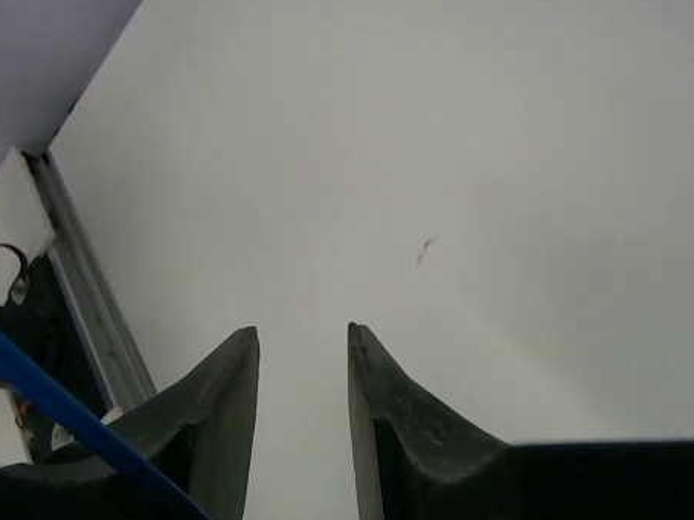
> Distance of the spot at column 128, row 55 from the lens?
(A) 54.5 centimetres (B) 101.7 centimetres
A
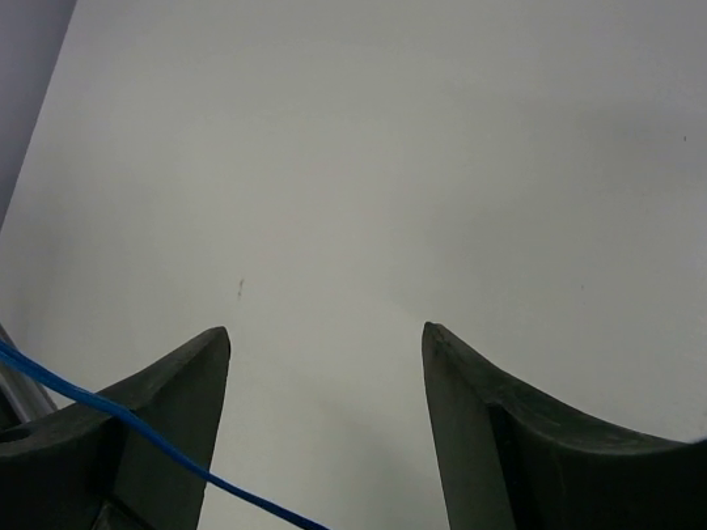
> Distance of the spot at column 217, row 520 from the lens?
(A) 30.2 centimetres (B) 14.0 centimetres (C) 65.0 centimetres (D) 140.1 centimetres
A
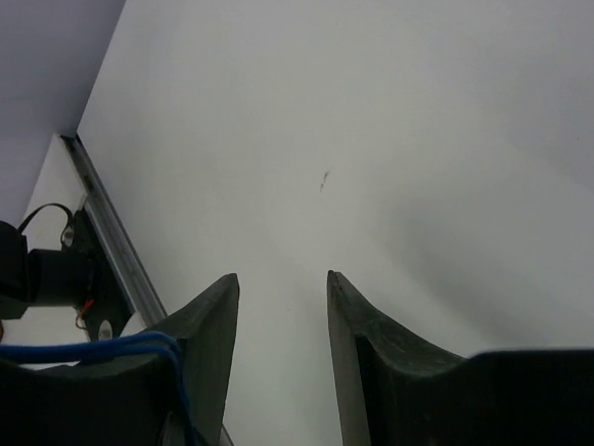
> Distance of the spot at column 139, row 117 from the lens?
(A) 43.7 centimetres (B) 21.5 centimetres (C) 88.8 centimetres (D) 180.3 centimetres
A
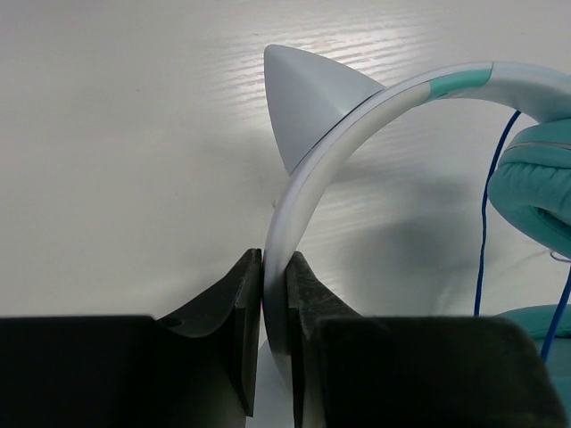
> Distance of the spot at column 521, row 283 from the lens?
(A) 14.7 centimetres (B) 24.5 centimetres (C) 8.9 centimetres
B
